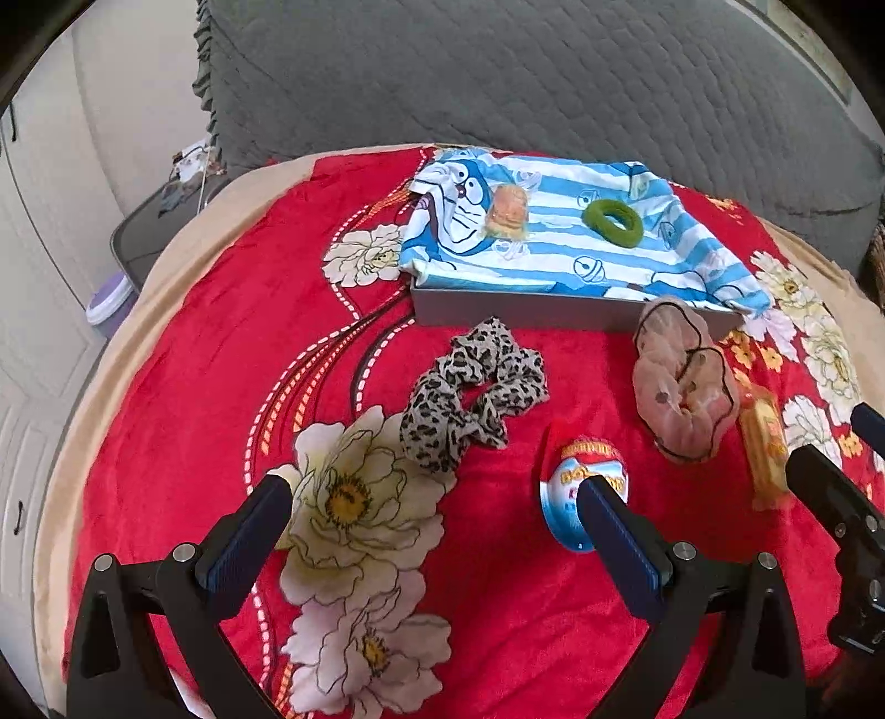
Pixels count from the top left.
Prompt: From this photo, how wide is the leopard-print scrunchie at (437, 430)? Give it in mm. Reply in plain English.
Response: Something like 59 mm.

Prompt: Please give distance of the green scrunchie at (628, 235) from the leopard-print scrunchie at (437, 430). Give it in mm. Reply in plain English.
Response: The distance is about 306 mm.

